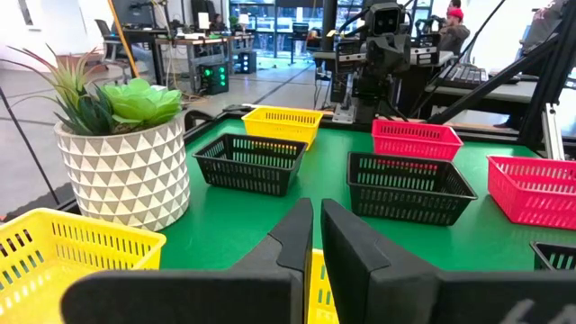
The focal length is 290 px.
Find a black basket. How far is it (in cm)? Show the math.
Pixel: (405, 196)
Opposite edges: (348, 183), (476, 196)
Span in the image = sqrt((476 - 348)^2 + (196 - 183)^2) = 129 px
Physical span: about 15.4 cm
Distance = focal length * physical span / span in the image = 290 * 15.4 / 129 = 34.6 cm
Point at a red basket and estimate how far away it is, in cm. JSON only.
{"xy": [423, 144], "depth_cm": 50.2}
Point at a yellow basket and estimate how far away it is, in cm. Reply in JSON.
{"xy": [60, 246], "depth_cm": 28.9}
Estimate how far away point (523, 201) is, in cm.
37.2
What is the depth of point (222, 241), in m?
0.341
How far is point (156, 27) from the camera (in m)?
3.249
